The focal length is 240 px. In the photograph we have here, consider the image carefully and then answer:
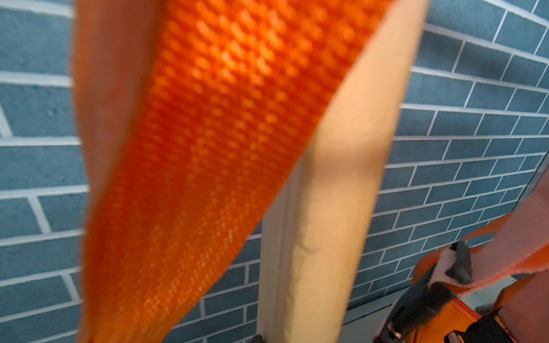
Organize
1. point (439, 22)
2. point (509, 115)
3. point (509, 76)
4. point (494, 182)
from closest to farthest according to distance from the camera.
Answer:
point (439, 22) → point (509, 76) → point (509, 115) → point (494, 182)

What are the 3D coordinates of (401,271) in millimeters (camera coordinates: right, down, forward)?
(289, 214, 507)

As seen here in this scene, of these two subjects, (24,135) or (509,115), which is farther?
(509,115)

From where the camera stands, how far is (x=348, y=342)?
41.0cm

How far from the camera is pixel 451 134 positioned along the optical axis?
15.20 inches

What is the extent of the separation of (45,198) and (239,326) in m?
0.30

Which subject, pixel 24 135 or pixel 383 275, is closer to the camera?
pixel 24 135

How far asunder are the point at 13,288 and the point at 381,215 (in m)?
0.46

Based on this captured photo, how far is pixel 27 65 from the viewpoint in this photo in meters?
0.19

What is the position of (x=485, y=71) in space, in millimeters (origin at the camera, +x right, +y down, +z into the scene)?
(318, -140, 358)

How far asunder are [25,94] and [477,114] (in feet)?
1.82

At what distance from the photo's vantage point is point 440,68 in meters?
0.33

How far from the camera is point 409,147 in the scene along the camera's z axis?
1.190ft

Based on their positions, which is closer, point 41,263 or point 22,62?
point 22,62

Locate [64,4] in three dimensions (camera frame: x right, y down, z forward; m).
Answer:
(-0.136, -0.101, 0.182)

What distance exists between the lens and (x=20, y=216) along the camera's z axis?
0.707ft

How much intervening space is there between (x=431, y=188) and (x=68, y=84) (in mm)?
503

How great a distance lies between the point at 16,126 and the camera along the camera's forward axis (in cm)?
19.5

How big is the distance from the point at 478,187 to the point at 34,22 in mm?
680

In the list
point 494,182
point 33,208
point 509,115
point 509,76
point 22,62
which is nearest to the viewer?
point 22,62

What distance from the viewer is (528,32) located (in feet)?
1.18

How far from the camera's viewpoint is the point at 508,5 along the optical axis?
32.7cm

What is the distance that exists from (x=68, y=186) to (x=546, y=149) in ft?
2.90
